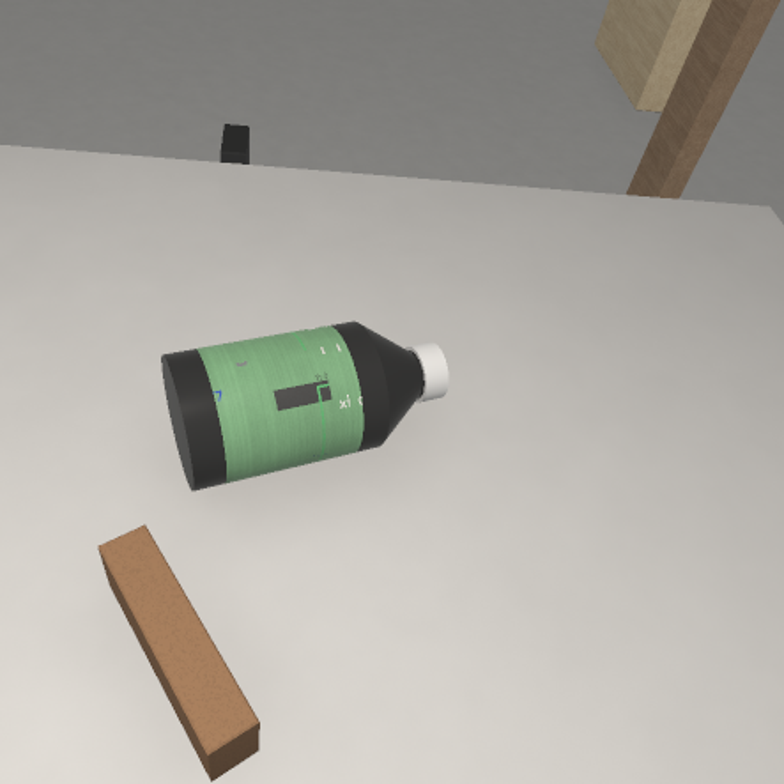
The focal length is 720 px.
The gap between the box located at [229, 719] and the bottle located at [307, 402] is 3 centimeters.
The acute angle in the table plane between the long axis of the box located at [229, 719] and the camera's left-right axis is 53°.
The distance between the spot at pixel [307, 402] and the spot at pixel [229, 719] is 14 centimeters.
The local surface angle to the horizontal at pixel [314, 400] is 45°.
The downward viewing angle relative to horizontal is 46°.
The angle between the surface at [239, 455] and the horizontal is 78°.
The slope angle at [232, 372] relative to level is 9°.
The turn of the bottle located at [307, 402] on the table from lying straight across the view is 23°.
